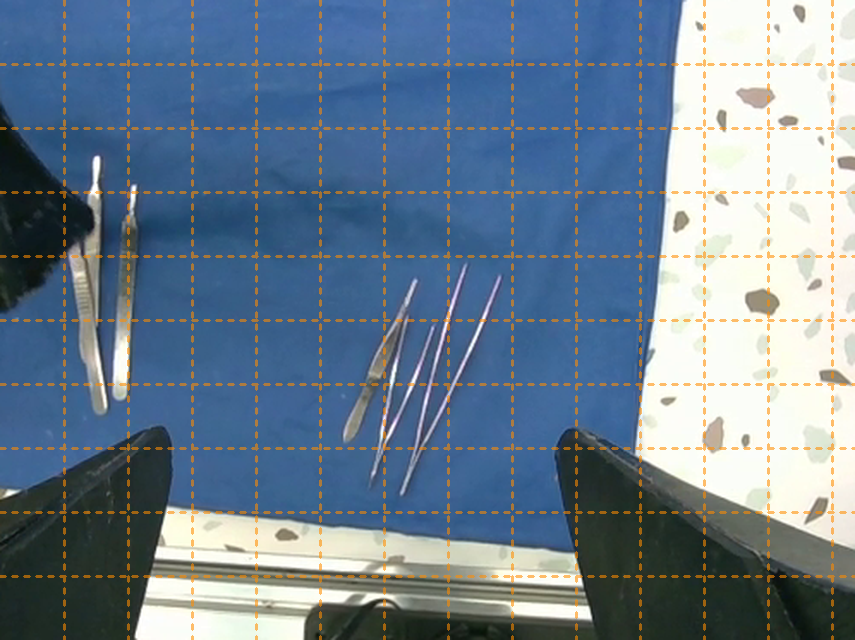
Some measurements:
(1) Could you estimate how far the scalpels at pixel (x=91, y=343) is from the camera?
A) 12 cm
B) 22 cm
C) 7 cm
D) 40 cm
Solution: D)
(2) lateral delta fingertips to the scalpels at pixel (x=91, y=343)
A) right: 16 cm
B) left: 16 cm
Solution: B)
